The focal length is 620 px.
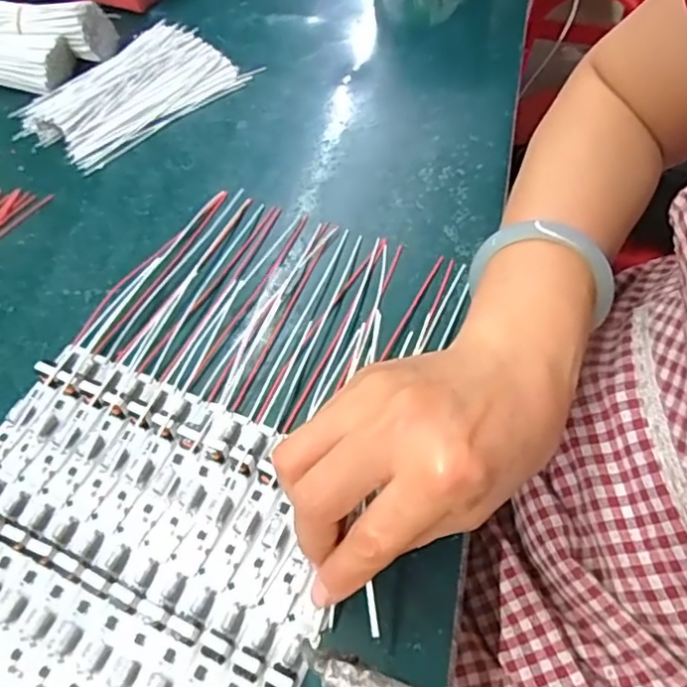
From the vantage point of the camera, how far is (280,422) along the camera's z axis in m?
0.318

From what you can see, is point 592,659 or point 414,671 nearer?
point 414,671

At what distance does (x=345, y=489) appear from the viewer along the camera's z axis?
0.227 metres

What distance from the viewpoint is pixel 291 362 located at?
341 mm

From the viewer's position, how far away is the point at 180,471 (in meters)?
0.302

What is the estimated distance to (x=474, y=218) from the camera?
1.292 ft

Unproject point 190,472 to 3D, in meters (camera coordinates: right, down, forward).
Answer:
(-0.075, 0.063, 0.301)

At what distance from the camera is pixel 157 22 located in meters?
0.522

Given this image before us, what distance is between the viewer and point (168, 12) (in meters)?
0.536

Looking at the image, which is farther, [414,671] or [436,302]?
[436,302]

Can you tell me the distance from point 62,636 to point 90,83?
396mm

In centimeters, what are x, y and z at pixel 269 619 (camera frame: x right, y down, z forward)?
(-3.2, 11.9, 26.6)

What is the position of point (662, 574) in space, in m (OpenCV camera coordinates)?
(0.152, 0.110, 0.300)

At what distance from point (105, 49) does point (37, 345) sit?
0.294m

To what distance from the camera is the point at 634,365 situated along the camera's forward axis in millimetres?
334

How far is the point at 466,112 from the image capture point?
1.500 ft

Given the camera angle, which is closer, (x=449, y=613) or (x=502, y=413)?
(x=502, y=413)

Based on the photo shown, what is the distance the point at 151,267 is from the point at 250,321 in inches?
2.93

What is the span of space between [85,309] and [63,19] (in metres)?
0.276

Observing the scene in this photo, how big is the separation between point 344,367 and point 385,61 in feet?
0.958

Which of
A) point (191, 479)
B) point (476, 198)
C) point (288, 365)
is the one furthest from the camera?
point (476, 198)

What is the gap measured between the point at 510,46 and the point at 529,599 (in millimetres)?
417

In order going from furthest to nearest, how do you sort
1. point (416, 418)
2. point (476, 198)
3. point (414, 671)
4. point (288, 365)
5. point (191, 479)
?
point (476, 198), point (288, 365), point (191, 479), point (414, 671), point (416, 418)
